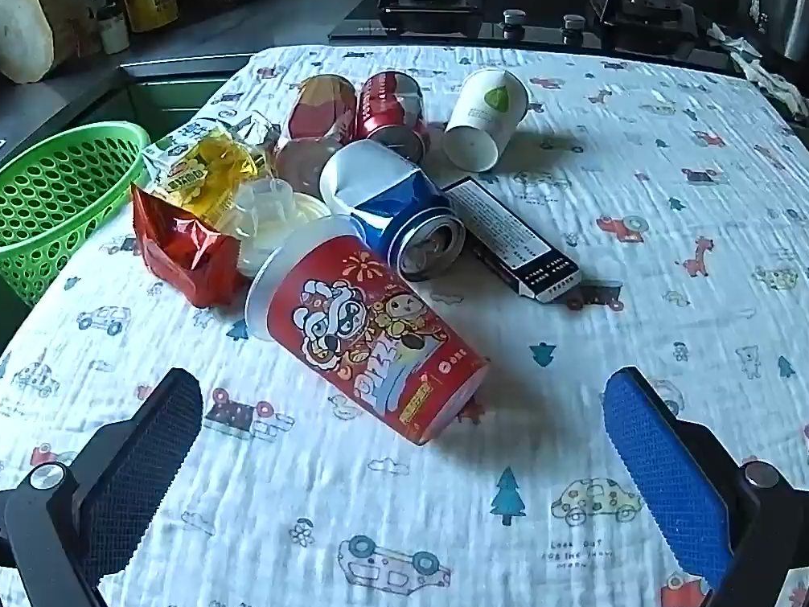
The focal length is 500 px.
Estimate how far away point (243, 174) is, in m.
0.374
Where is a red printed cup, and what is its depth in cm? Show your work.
Location: (321, 297)
Opposite edges: (324, 378), (408, 287)
Size in pixels = sqrt((408 - 324)**2 + (378 - 287)**2) = 124 px
Physical size ~ 6.3 cm
Distance = focal length * physical size / size in pixels = 500 * 6.3 / 124 = 25.4 cm
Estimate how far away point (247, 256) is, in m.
0.333
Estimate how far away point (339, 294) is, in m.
0.243
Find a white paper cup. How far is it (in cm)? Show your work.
Location: (490, 105)
Opposite edges: (456, 104), (511, 135)
Size in pixels = sqrt((511 - 456)**2 + (135 - 104)**2) = 63 px
Physical size ~ 5.5 cm
Distance = focal length * physical size / size in pixels = 500 * 5.5 / 63 = 43.7 cm
